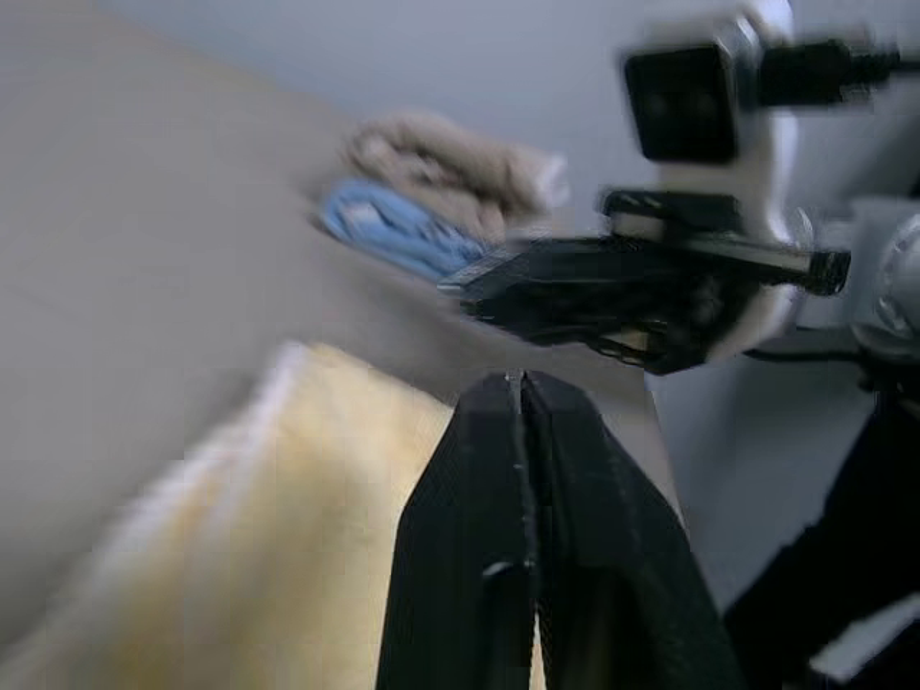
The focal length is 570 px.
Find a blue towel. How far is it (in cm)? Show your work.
Pixel: (365, 214)
Edges: (389, 260), (417, 205)
Span in pixels = sqrt((417 - 389)**2 + (260 - 205)**2) = 62 px
Physical span ~ 4.0 cm
Distance from the camera = focal length * physical span / span in pixels = 570 * 4.0 / 62 = 36.8 cm
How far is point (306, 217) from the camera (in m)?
0.37
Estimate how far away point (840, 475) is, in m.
0.86
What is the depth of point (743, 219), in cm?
18.9
